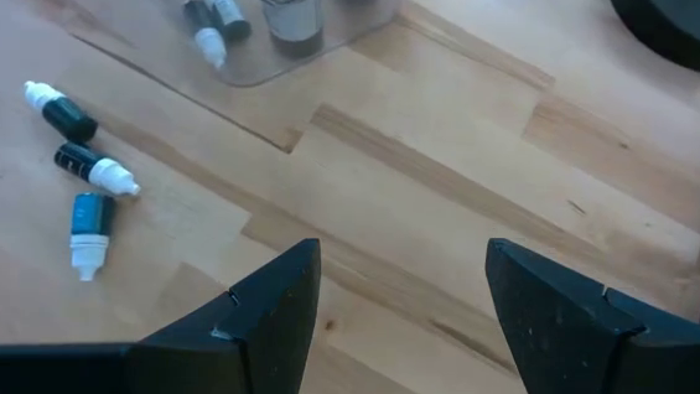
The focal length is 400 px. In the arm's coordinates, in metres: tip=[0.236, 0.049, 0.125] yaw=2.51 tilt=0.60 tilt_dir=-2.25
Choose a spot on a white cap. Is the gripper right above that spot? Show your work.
White cap: pixel (88, 244)
Spot straight below the gripper: (386, 278)
Offset right in the picture ≈ -0.166 m
Offset up in the picture ≈ 0.016 m
Picture right, in the arm's axes = (cos(yaw), sin(yaw)) = (cos(2.51), sin(2.51)) = (-0.807, 0.590)
Picture up, in the arm's axes = (-sin(yaw), cos(yaw)) = (-0.590, -0.807)
Move = offset right · picture right + offset up · picture up = -0.166 · (-0.807, 0.590) + 0.016 · (-0.590, -0.807) = (0.125, -0.111) m
Goal = tip + move = (0.236, 0.049) + (0.125, -0.111) = (0.361, -0.062) m
Length of the move = √(0.125² + (-0.111)²) = 0.167 m
Lined up (within 0.02 m)? 0.167 ≥ 0.02, so no
